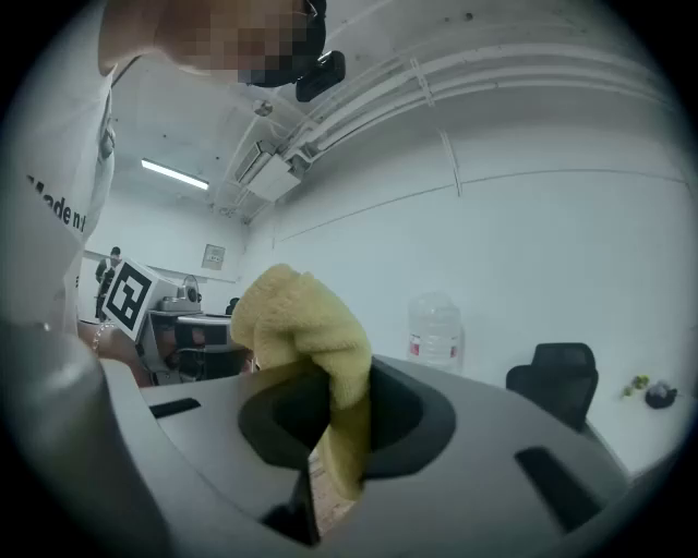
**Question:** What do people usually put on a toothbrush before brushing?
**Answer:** Toothpaste

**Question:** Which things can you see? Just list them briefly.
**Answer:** Yellow cloth, gripper, person, water bottle, black chair, marker board, ceiling light

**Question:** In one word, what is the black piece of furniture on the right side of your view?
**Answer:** Chair

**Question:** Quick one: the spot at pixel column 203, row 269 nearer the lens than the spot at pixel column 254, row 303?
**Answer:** No

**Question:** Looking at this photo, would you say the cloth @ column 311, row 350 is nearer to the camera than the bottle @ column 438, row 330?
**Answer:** Yes

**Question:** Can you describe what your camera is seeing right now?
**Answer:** My gripper is holding a yellow cloth in a white-walled room, with a person in a white shirt close by on the left and a black chair and a large clear bottle in the background.

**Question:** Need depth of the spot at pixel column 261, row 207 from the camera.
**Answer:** 115.0 inches

